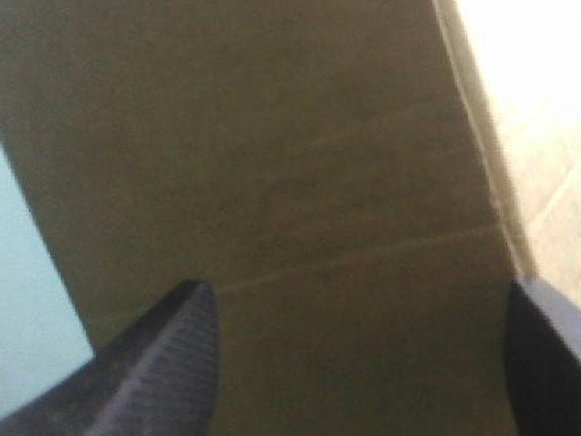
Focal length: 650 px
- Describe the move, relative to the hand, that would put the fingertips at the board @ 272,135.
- Left by 18 mm, then up by 31 mm, then forward by 18 mm.
